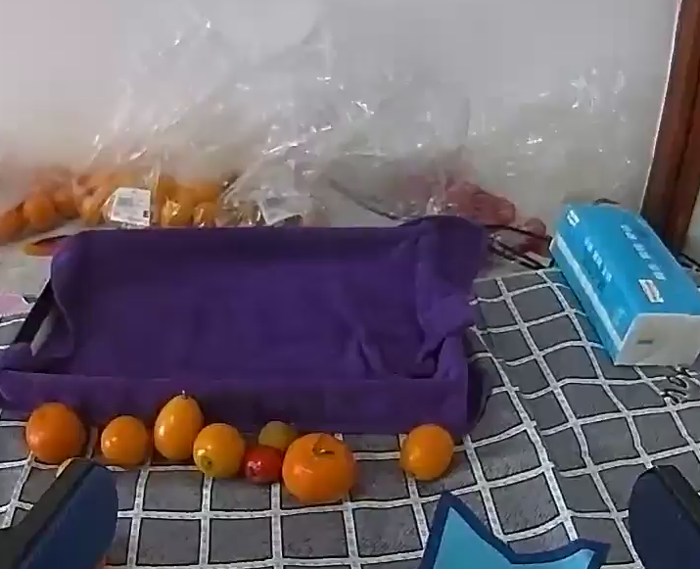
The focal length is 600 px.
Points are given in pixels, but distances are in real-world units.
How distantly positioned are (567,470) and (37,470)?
34.3 cm

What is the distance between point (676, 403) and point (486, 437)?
0.154m

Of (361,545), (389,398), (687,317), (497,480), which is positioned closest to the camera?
(361,545)

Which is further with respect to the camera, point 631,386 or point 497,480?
point 631,386

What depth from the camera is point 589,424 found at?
1.247ft

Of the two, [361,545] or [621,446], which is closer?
[361,545]

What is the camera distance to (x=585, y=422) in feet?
1.253

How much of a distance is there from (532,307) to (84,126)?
538mm

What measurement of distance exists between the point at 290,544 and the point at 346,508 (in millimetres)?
41

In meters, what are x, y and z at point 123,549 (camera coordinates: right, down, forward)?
(-0.131, 0.151, 0.306)

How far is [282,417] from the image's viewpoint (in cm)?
38.1

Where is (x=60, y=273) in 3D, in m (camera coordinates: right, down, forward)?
(-0.250, -0.010, 0.479)

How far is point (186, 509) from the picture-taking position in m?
0.335

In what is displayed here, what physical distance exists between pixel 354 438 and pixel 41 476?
21.0 centimetres

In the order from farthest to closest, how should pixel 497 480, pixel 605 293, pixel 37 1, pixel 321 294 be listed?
pixel 37 1 → pixel 321 294 → pixel 605 293 → pixel 497 480

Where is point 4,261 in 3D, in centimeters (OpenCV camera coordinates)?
(-35.9, -2.4, 55.3)

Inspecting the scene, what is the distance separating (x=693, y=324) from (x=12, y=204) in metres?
0.675

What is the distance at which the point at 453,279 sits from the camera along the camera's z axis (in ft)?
1.695

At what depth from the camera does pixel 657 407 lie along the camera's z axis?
15.47 inches

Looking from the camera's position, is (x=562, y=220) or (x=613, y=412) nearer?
(x=613, y=412)

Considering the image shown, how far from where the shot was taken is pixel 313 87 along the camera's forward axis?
55.1 cm

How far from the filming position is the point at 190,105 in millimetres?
594

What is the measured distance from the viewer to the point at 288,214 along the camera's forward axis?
58.1 centimetres
